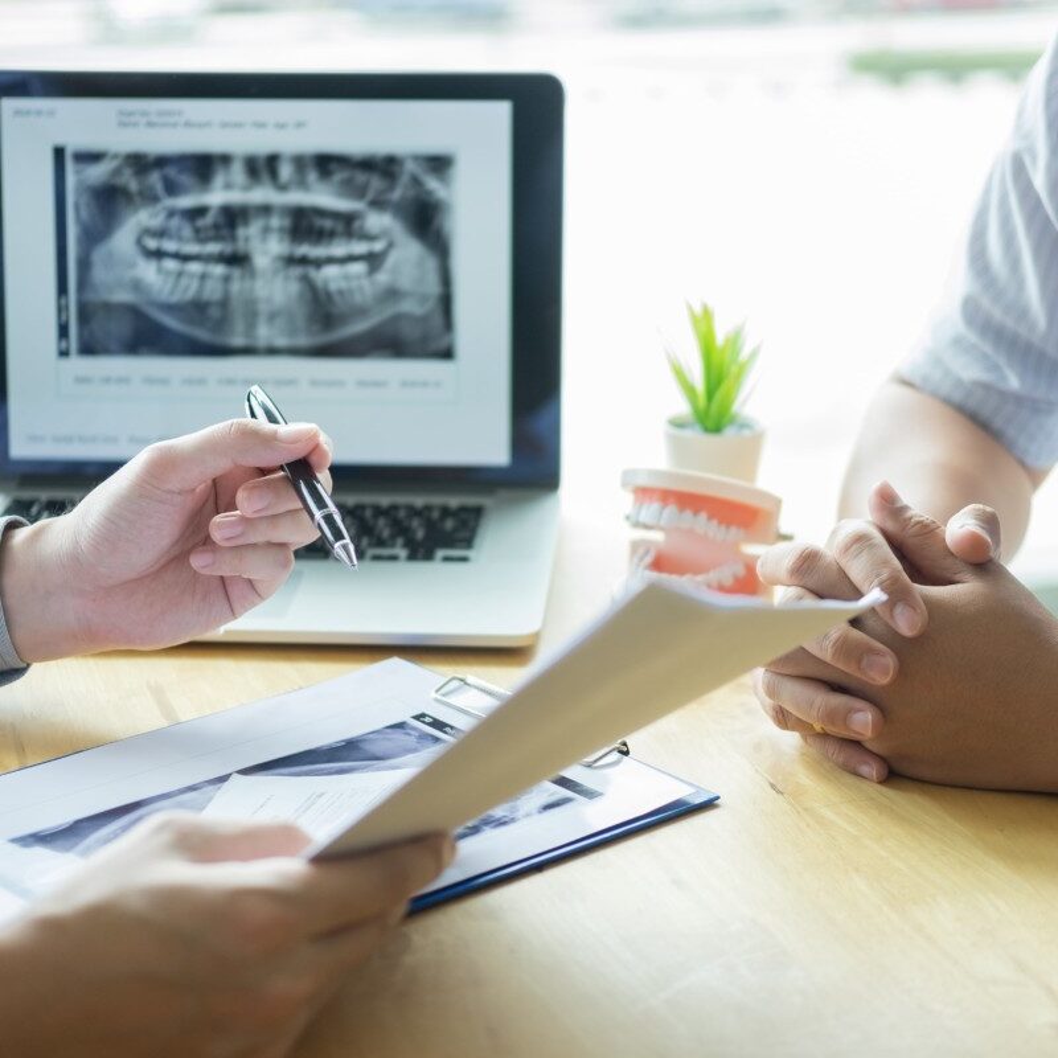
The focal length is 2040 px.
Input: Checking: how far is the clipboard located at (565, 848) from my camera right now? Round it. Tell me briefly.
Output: I'd estimate 96 centimetres.
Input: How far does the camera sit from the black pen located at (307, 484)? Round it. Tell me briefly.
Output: Around 111 centimetres.
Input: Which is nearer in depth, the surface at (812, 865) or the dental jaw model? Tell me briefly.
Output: The surface at (812, 865) is in front.
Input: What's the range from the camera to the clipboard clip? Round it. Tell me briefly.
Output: Roughly 110 centimetres.
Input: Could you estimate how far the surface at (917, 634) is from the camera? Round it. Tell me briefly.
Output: Close to 104 centimetres.
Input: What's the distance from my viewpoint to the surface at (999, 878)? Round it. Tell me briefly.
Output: The depth is 95 centimetres.
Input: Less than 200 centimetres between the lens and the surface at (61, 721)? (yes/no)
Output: yes
